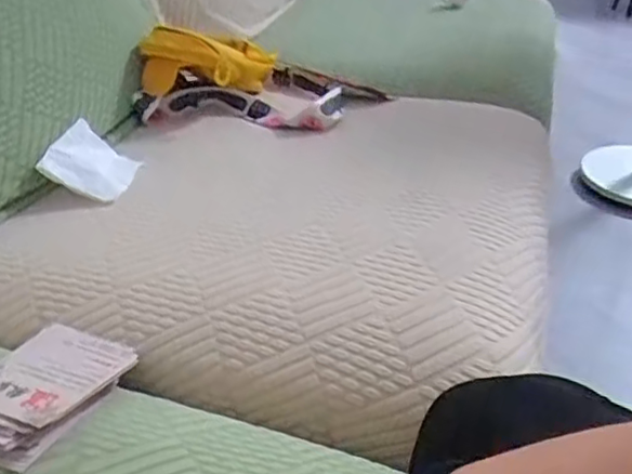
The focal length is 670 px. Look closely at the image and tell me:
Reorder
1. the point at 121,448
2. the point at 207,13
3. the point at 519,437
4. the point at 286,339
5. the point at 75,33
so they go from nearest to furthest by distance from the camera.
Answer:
the point at 519,437 < the point at 121,448 < the point at 286,339 < the point at 75,33 < the point at 207,13

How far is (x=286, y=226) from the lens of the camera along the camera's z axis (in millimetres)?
628

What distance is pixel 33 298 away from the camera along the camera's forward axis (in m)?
0.569

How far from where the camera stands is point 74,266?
59.4 centimetres

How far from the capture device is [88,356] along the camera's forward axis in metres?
0.498

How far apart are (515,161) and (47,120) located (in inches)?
20.96

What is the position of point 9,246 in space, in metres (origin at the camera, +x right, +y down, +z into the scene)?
(-0.281, 0.008, 0.617)

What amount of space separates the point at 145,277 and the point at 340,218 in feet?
0.616

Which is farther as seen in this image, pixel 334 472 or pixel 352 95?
pixel 352 95

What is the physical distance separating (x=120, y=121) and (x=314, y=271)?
1.284 ft

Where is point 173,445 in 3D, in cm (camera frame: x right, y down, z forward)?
(-9.3, 13.6, 43.9)

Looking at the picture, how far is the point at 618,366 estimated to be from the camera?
1.103 m

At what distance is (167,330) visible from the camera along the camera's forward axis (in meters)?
0.528

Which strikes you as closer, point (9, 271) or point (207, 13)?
point (9, 271)

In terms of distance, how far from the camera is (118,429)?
453 millimetres

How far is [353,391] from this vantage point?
47.8 centimetres

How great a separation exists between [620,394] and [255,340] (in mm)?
821

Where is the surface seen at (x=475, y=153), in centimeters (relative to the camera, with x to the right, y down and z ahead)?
(18.9, -9.9, 79.6)

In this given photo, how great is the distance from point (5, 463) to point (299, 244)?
0.943ft

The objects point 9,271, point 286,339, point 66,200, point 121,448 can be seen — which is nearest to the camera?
point 121,448

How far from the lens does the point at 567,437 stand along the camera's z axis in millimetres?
304

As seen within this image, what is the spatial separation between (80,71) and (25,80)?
8.2 centimetres

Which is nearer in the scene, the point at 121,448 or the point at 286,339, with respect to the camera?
the point at 121,448
